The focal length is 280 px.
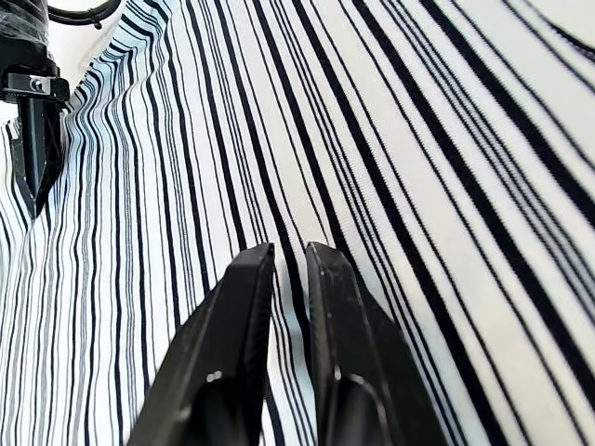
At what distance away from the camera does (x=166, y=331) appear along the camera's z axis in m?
0.133

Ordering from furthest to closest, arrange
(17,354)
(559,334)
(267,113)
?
(17,354) > (267,113) > (559,334)

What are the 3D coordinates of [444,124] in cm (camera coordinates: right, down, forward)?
(5.0, -3.9, 9.7)

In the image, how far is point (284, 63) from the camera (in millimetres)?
142

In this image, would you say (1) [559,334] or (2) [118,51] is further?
(2) [118,51]

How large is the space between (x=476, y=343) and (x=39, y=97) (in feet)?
0.945

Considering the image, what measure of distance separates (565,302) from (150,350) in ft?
0.528

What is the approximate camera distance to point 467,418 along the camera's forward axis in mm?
73

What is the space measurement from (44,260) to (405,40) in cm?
25.0

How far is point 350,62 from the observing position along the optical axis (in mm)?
122

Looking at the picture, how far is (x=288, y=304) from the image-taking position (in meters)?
0.105

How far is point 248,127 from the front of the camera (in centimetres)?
14.4

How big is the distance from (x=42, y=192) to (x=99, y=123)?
0.066 metres

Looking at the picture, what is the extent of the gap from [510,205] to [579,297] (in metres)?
0.030

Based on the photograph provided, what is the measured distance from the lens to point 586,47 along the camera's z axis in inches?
3.22

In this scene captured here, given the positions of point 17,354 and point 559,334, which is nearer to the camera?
point 559,334

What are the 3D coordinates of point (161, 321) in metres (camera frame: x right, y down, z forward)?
(-0.067, 0.040, 0.136)

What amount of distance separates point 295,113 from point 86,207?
15.7 centimetres

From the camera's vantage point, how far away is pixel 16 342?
0.614 ft

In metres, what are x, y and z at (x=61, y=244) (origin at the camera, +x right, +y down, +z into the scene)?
(-0.160, 0.004, 0.189)

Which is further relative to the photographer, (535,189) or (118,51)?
(118,51)

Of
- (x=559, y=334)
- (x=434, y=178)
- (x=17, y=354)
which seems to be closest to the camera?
(x=559, y=334)

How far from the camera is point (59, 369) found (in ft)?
0.535
